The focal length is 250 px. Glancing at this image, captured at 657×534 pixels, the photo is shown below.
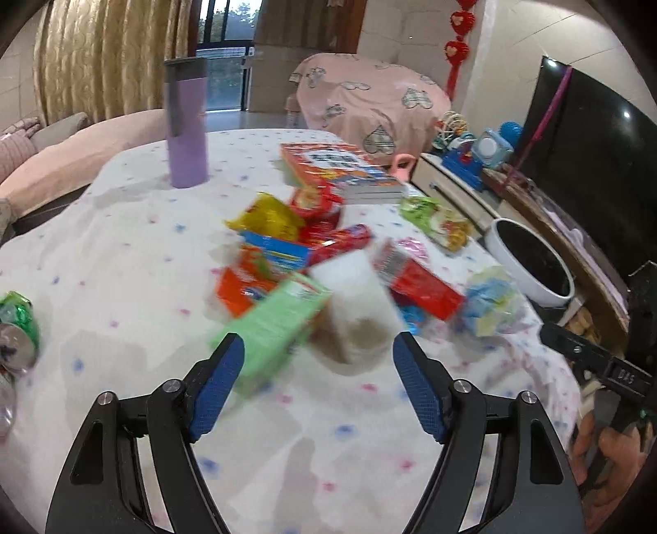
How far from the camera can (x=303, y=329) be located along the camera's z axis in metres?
0.17

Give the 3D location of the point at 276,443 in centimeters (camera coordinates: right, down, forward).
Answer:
(-2.6, 11.4, 13.6)

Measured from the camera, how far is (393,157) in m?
1.41

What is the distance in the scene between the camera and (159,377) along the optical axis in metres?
0.15

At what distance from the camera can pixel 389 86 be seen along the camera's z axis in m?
1.31

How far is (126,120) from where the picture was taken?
1.10m

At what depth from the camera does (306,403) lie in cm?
16.0

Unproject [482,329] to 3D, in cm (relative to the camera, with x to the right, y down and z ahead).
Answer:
(15.6, 5.6, 19.7)

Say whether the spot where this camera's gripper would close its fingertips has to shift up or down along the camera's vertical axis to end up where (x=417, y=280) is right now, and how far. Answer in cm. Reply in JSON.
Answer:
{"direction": "up", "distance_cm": 2.5}

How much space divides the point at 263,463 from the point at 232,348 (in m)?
0.09

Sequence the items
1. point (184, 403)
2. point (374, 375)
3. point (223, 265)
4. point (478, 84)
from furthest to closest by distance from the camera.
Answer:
point (478, 84)
point (223, 265)
point (374, 375)
point (184, 403)

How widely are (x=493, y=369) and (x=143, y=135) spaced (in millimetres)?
1670

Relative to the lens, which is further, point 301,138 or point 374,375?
point 301,138

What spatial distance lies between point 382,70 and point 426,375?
207.5 cm

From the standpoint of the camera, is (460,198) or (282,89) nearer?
(460,198)

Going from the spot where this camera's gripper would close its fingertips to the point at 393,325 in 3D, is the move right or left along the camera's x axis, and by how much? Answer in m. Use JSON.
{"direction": "right", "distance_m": 0.058}

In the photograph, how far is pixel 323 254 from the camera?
23.6 cm

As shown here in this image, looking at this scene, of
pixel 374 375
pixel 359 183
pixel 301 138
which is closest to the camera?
pixel 374 375

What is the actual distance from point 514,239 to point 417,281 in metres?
0.37

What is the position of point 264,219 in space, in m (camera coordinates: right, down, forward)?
(-0.046, -0.044, 0.220)

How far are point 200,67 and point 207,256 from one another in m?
0.26

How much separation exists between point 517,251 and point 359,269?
432 millimetres

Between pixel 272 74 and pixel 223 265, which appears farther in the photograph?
pixel 272 74

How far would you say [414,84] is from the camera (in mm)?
1260

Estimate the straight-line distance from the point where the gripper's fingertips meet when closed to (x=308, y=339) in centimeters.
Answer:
7.1

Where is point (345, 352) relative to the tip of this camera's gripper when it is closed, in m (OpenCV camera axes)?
(0.021, 0.025, 0.046)

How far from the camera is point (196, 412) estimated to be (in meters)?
0.06
